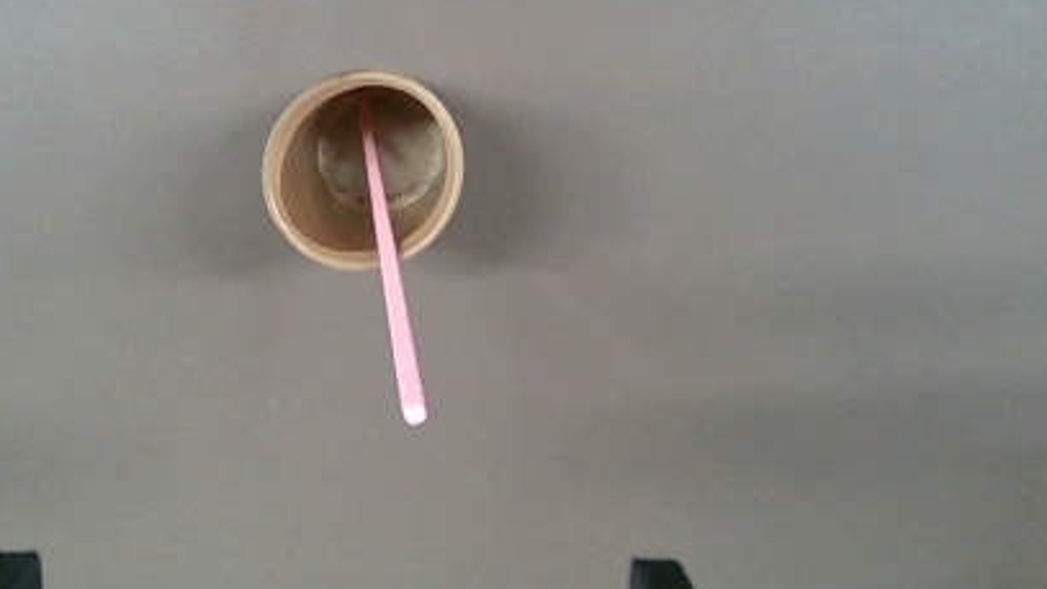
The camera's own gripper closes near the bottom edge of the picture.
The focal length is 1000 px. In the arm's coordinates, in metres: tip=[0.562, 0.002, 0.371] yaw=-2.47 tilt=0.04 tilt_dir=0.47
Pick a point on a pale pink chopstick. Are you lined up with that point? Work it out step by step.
Pale pink chopstick: at (389, 271)
Going straight down, the gripper lands at: (410, 253)
Offset right in the picture ≈ -0.001 m
Offset up in the picture ≈ 0.019 m
Picture right, in the arm's axes = (cos(yaw), sin(yaw)) = (cos(-2.47), sin(-2.47)) = (-0.783, -0.622)
Picture up, in the arm's axes = (-sin(yaw), cos(yaw)) = (0.622, -0.783)
Move = offset right · picture right + offset up · picture up = -0.001 · (-0.783, -0.622) + 0.019 · (0.622, -0.783) = (0.013, -0.014) m
Goal = tip + move = (0.562, 0.002) + (0.013, -0.014) = (0.575, -0.012) m
Distance to move = √(0.013² + (-0.014)²) = 0.019 m
Lined up (within 0.02 m)? 0.019 < 0.02, so yes
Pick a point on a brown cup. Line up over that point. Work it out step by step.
Brown cup: at (423, 150)
Going straight down, the gripper lands at: (410, 253)
Offset right in the picture ≈ 0.008 m
Offset up in the picture ≈ 0.055 m
Picture right, in the arm's axes = (cos(yaw), sin(yaw)) = (cos(-2.47), sin(-2.47)) = (-0.783, -0.622)
Picture up, in the arm's axes = (-sin(yaw), cos(yaw)) = (0.622, -0.783)
Move = offset right · picture right + offset up · picture up = 0.008 · (-0.783, -0.622) + 0.055 · (0.622, -0.783) = (0.028, -0.048) m
Goal = tip + move = (0.562, 0.002) + (0.028, -0.048) = (0.590, -0.046) m
Distance to move = √(0.028² + (-0.048)²) = 0.056 m
Lined up before moving (within 0.02 m)? 0.056 ≥ 0.02, so no
